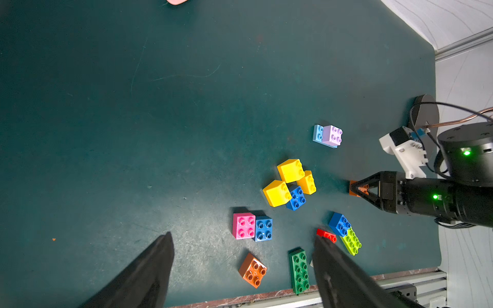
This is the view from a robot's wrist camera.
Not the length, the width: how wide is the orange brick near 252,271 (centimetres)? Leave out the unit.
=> 3.7
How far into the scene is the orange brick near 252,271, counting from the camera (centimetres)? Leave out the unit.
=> 26.7
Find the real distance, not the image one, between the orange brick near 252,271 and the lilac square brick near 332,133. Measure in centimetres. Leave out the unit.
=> 27.5
